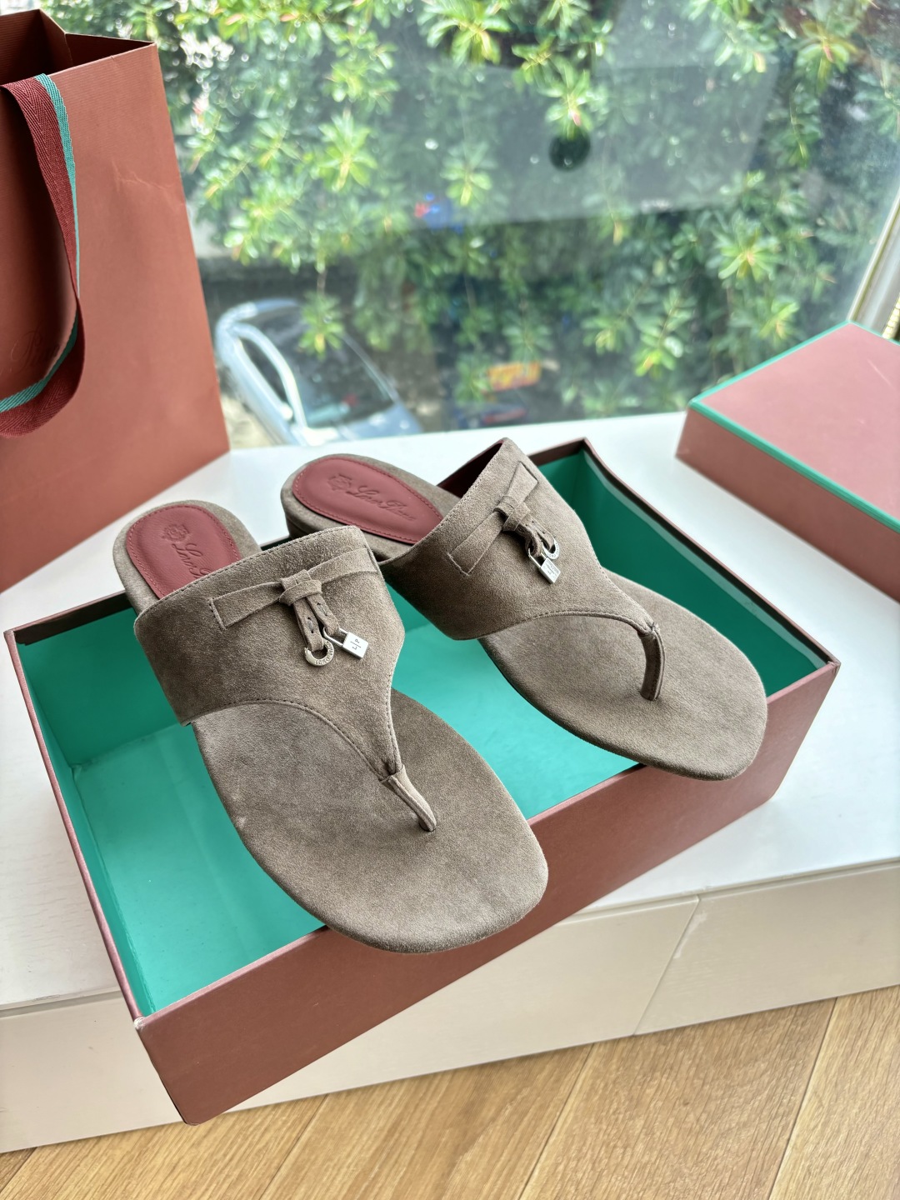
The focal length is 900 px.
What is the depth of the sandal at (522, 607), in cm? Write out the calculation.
Opposite edges: (326, 455), (754, 760)
True span ≈ 23.4 cm
Span in pixels = √((754 − 326)² + (760 − 455)²) = 526 px
Depth = focal length × true span / span in pixels = 900 × 23.4 / 526 = 40.0 cm
